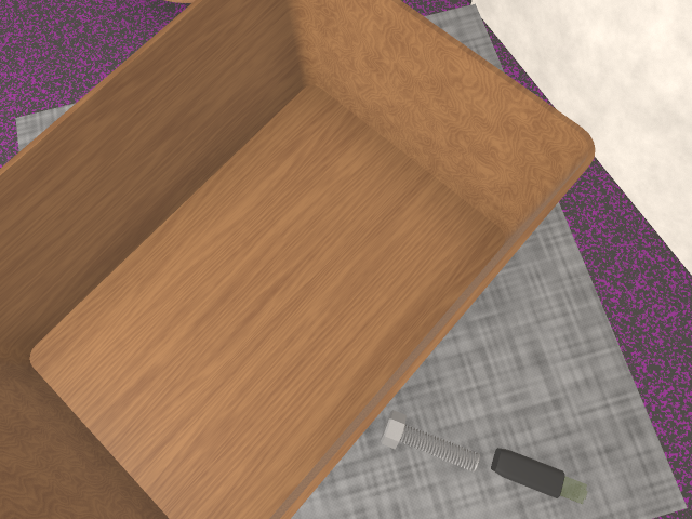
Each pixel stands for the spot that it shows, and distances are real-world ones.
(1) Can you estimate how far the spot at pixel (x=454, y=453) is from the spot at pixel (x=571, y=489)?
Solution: 7.1 cm
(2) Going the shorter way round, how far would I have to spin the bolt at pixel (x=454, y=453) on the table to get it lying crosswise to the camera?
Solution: 21 degrees
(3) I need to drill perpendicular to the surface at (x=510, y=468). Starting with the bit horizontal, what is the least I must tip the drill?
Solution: 87 degrees
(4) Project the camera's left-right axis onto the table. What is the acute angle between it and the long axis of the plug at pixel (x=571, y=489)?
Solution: 21 degrees
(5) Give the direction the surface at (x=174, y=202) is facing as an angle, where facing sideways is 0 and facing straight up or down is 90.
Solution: 1 degree
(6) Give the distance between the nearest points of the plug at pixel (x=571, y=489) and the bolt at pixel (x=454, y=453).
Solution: 1.1 cm
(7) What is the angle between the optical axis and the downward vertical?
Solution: 16 degrees
